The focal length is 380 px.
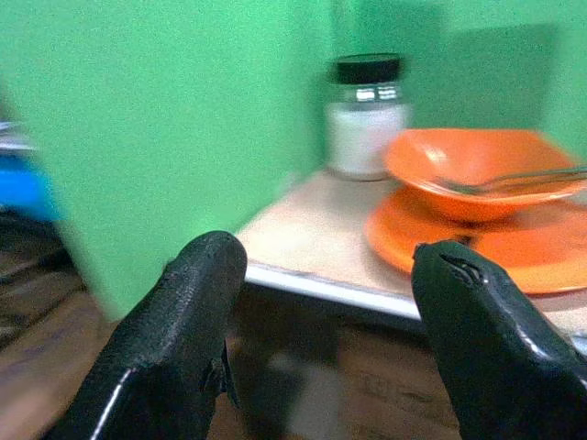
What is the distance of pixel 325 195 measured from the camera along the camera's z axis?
1.616ft

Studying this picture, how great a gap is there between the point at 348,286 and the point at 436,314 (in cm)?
26.1

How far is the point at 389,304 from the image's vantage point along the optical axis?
0.32m

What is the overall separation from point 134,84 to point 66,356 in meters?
0.42

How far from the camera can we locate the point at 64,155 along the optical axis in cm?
26.4

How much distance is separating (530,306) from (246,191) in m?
0.39

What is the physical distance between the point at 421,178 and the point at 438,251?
398 mm

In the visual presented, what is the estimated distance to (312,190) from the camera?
50.7 centimetres

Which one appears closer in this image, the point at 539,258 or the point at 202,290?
the point at 202,290

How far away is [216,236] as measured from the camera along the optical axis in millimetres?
95

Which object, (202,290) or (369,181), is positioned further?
(369,181)

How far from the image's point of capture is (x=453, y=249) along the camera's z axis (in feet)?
0.28

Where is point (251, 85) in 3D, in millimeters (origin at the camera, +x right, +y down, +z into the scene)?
(-51, -150, 415)

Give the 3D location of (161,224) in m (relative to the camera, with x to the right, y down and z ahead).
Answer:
(-0.124, 0.003, 0.342)

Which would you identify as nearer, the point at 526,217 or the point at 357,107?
the point at 526,217

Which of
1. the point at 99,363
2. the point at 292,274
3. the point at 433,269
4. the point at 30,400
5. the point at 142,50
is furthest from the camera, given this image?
the point at 30,400

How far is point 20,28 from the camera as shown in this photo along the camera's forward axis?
0.23 meters

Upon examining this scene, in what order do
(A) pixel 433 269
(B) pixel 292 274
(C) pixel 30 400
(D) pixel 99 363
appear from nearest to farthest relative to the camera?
(D) pixel 99 363, (A) pixel 433 269, (B) pixel 292 274, (C) pixel 30 400

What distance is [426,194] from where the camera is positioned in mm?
361

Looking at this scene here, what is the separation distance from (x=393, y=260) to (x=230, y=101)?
23.2cm

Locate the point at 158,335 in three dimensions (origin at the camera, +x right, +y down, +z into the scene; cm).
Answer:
(-2.3, 1.9, 6.0)

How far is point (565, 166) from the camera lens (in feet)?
1.26

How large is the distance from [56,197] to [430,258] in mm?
269
